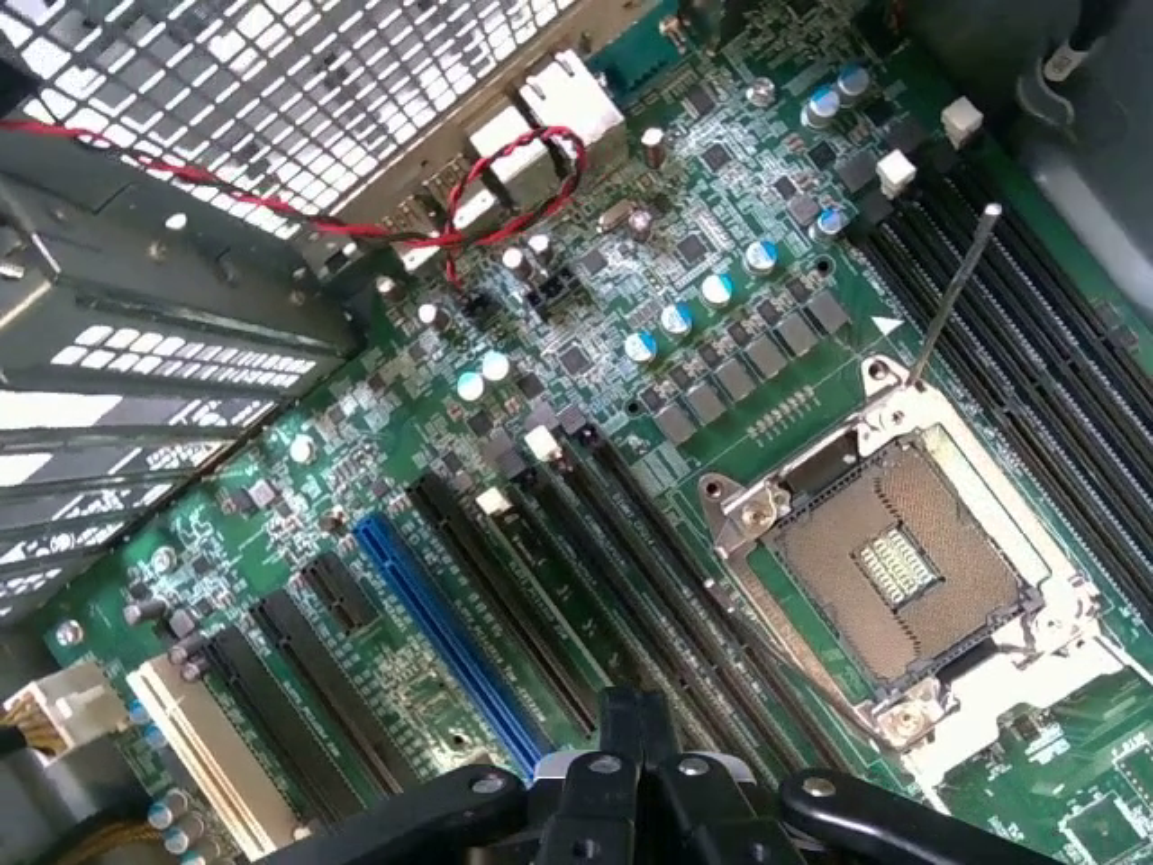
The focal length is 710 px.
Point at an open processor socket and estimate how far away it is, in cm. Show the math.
Location: (901, 577)
Opposite edges: (797, 660), (1018, 490)
Size in pixels = √((1018 - 797)² + (660 - 490)²) = 279 px
Actual size ≈ 7.7 cm
Depth = focal length × actual size / size in pixels = 710 × 7.7 / 279 = 19.6 cm
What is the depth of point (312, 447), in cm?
21.7
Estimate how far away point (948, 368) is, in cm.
19.7
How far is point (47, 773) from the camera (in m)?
0.213
